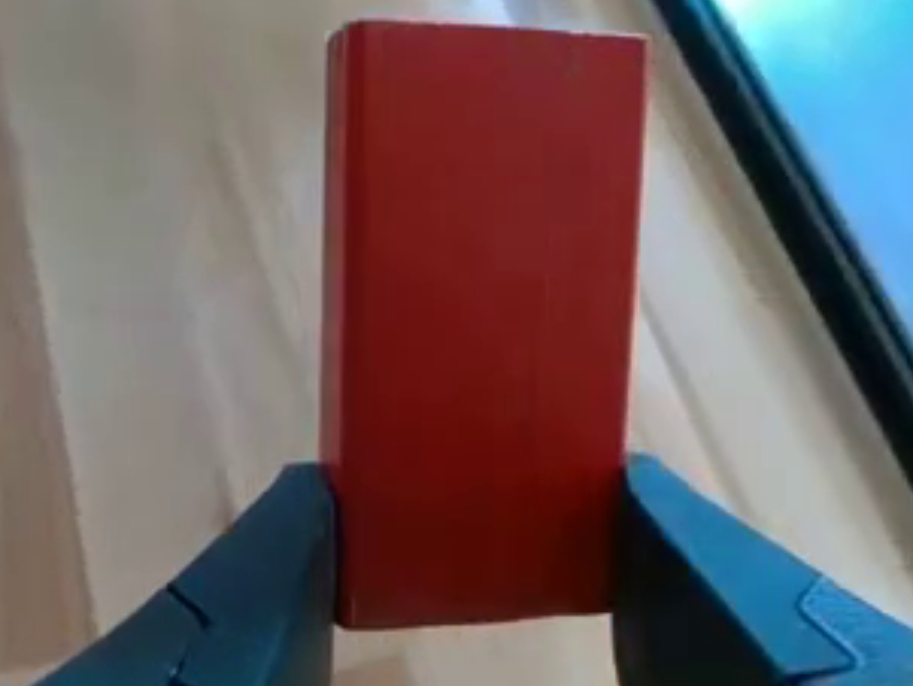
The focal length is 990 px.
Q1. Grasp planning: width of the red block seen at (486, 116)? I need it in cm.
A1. 3.1

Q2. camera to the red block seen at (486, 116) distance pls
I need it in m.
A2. 0.098

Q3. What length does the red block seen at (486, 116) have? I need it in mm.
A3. 60

